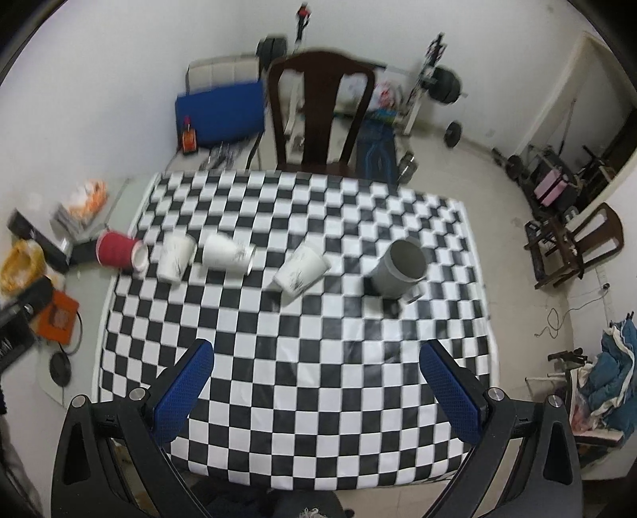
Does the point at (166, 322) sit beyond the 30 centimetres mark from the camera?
yes
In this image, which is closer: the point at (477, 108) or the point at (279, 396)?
the point at (279, 396)
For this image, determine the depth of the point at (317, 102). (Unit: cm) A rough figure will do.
about 83 centimetres
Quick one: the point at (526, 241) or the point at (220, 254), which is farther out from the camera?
the point at (526, 241)
